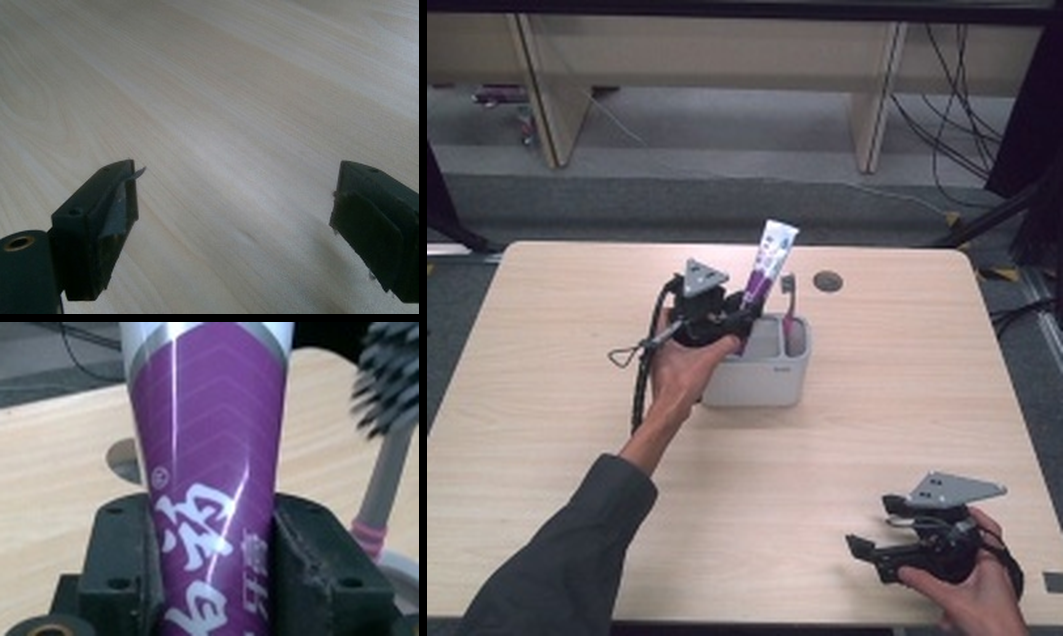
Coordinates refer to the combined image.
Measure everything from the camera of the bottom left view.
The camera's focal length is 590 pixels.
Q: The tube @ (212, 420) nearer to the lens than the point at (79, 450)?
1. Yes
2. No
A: 1
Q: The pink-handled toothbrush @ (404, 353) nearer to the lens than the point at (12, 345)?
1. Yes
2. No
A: 1
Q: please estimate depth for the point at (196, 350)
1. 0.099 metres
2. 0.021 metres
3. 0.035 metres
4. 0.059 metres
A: 1
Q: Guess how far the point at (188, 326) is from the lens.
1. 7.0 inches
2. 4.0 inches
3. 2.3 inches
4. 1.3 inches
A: 2
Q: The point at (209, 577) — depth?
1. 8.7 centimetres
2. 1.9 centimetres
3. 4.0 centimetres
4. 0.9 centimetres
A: 1
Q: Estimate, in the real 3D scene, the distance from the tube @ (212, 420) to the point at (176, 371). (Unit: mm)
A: 10 millimetres
